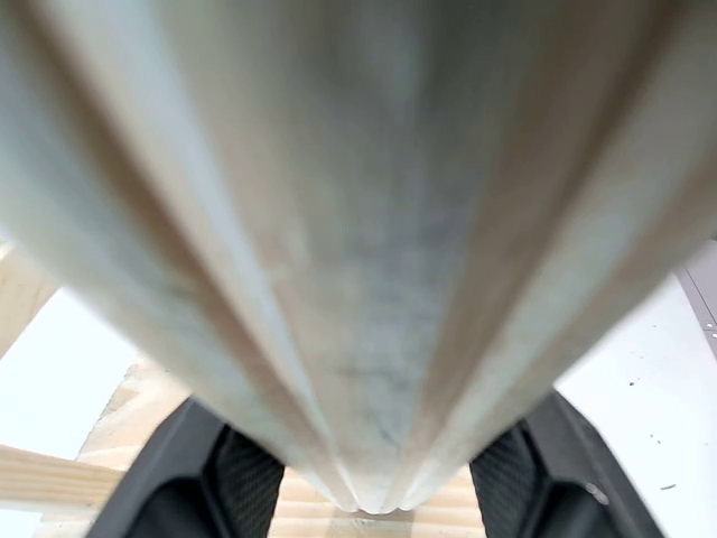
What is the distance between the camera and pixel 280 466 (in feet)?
0.256

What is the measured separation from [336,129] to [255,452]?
0.061m

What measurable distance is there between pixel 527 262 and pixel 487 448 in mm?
45

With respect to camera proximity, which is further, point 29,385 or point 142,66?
point 29,385

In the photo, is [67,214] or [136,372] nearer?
[67,214]

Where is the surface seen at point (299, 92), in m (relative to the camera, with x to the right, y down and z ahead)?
(-0.007, -0.020, 0.034)

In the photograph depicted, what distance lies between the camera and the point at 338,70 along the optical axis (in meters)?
0.033

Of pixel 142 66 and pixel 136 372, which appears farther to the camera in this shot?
pixel 136 372

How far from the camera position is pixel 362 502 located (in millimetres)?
87

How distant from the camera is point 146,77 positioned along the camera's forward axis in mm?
34

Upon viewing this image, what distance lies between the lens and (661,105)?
34 millimetres

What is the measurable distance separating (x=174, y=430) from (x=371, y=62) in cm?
6.4

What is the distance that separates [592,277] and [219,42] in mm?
50

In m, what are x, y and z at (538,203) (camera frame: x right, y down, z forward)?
(0.019, -0.011, 0.039)

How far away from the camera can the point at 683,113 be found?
3.5 centimetres

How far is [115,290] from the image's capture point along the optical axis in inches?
1.74

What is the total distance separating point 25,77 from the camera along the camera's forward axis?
3.3cm

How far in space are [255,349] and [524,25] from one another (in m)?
0.051

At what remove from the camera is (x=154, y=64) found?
0.034 m

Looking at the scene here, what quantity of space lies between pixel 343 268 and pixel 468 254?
0.052 ft

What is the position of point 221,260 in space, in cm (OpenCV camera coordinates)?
(-1.9, -0.5, 4.4)
